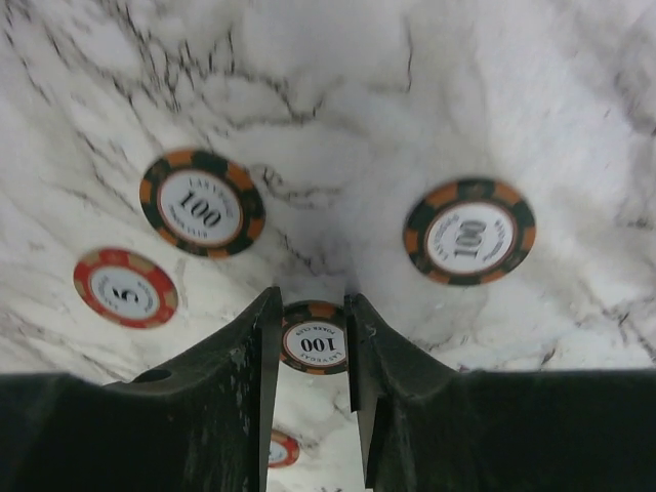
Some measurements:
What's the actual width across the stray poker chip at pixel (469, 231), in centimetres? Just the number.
4.0
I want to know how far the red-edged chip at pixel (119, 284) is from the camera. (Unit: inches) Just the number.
6.1
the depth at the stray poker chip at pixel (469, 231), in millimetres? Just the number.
127
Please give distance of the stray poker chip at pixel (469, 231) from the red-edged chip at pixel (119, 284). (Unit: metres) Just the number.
0.131
